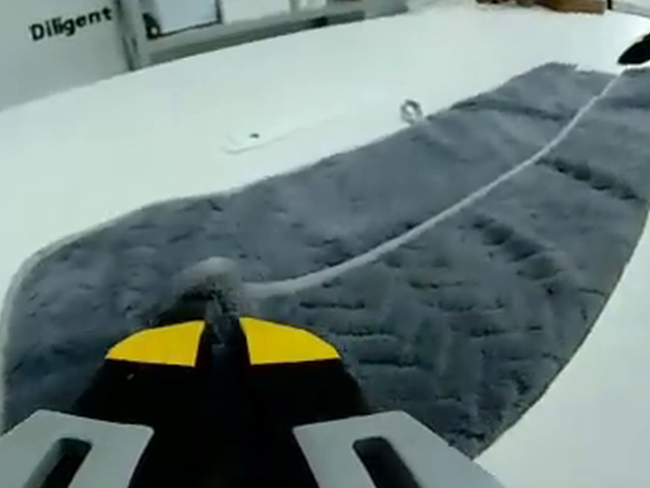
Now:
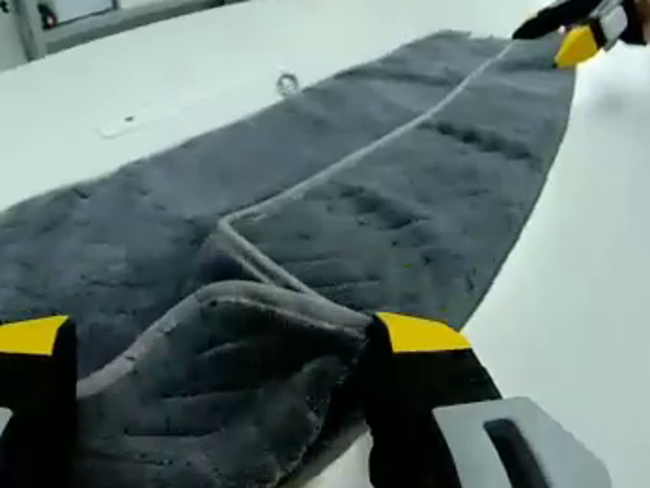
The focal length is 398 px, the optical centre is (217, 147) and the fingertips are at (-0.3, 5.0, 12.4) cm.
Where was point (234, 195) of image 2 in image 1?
[372, 218]
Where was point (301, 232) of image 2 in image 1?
[439, 259]
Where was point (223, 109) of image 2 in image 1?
[347, 132]
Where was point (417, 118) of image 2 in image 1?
[537, 153]
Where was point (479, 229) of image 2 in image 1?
[592, 263]
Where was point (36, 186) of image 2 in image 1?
[158, 193]
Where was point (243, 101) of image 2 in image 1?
[368, 126]
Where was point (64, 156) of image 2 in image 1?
[182, 165]
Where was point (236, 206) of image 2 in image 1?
[378, 231]
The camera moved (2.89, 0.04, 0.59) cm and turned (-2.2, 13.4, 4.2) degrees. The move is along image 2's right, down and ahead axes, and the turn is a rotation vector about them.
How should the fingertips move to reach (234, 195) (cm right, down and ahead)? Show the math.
In image 1: (372, 218)
Lens distortion: too large to triangulate
Depth ≈ 22.3 cm
Right of the camera = (x - centre x) * depth / focal length = (234 - 217) * 22.3 / 398 = 1.0 cm
Down from the camera = (y - centre y) * depth / focal length = (195 - 147) * 22.3 / 398 = 2.7 cm
Offset = (right, down, depth) - fingertips = (1.0, 2.7, 22.3) - (-0.3, 5.0, 12.4) = (1.3, -2.3, 9.9) cm
Would the fingertips close on that exact spot? no
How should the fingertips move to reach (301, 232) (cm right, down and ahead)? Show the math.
In image 1: (439, 259)
Lens distortion: too large to triangulate
Depth ≈ 18.5 cm
Right of the camera ≈ 4.1 cm
Down from the camera ≈ 4.1 cm
Offset = (right, down, depth) - fingertips = (4.1, 4.1, 18.5) - (-0.3, 5.0, 12.4) = (4.4, -0.9, 6.1) cm
Would the fingertips close on that exact spot? no
